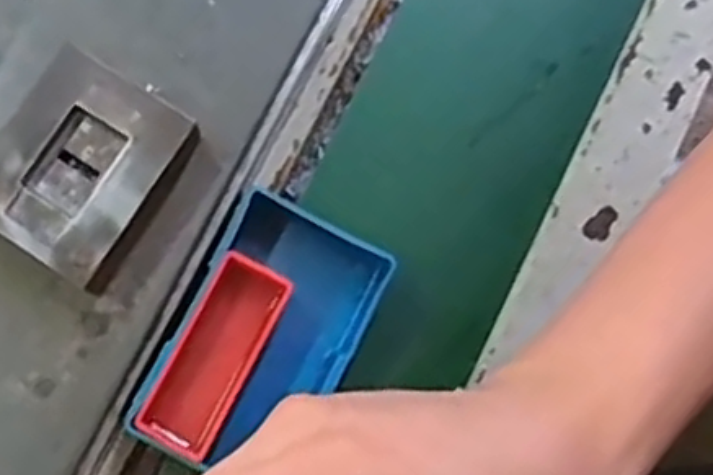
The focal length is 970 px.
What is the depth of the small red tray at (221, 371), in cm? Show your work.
Edge pixels: (262, 263), (163, 452)
Physical size ≈ 9.0 cm
Apparent size = √((262 − 163)² + (452 − 263)²) = 213 px
Depth = focal length × physical size / apparent size = 970 × 9.0 / 213 = 41.0 cm
